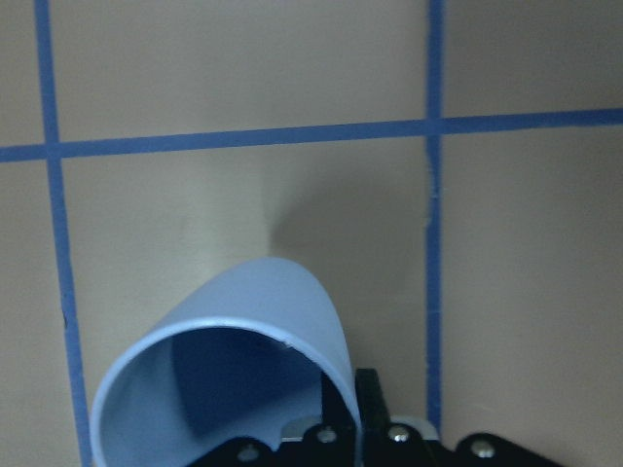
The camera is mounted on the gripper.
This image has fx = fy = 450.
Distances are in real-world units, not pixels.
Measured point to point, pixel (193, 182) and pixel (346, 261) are 10.9 centimeters apart.
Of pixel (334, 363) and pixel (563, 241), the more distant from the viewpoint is pixel (563, 241).
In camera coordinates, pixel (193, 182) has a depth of 28.6 centimeters.
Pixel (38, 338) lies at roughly 30.3 centimeters from the camera.
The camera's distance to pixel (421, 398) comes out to 29.8 centimeters.
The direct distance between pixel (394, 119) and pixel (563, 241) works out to 13.0 centimeters.
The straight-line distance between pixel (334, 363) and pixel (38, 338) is 25.8 centimeters.
